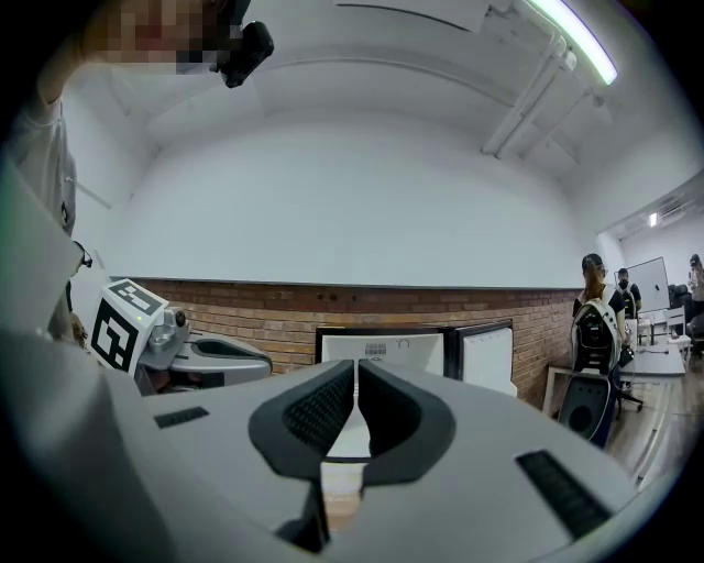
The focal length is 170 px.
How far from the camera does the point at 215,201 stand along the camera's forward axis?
2.861 ft

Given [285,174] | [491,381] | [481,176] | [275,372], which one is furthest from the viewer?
[481,176]

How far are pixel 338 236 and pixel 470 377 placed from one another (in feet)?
2.651

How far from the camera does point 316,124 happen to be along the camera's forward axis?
105.0 cm

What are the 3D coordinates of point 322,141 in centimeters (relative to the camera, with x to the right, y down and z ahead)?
(-22.8, -100.1, 100.2)

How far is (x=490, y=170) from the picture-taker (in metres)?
1.060

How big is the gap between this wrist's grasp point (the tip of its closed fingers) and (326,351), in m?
0.401

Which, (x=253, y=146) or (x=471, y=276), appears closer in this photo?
(x=471, y=276)

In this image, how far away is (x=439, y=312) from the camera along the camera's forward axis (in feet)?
2.999

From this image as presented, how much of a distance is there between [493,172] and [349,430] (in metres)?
2.052

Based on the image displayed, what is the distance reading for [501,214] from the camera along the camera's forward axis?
95.4cm

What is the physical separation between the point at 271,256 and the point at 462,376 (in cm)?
94.4

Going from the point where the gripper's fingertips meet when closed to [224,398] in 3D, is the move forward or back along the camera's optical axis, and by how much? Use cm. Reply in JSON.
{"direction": "back", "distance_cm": 5.9}

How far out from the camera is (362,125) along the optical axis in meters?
1.068

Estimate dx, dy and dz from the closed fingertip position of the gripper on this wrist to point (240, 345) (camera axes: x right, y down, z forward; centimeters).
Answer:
(-13.6, 3.2, 7.0)

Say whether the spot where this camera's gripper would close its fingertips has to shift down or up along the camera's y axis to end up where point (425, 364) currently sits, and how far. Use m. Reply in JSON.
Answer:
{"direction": "down", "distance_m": 0.263}

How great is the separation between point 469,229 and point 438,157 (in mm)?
635

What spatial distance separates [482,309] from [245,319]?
148.0 centimetres

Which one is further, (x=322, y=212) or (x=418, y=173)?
(x=418, y=173)

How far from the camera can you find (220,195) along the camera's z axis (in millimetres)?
883

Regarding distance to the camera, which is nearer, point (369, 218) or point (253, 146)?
point (369, 218)

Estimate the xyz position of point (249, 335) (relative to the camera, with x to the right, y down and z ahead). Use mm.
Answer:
(-607, 333, 842)

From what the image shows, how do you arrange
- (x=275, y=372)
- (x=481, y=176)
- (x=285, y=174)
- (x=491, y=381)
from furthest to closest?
(x=481, y=176) > (x=285, y=174) > (x=275, y=372) > (x=491, y=381)

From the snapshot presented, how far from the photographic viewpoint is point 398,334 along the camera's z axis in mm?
471

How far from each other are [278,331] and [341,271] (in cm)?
49.1

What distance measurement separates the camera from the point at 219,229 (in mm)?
832

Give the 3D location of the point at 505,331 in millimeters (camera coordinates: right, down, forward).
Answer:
(591, 208, 502)
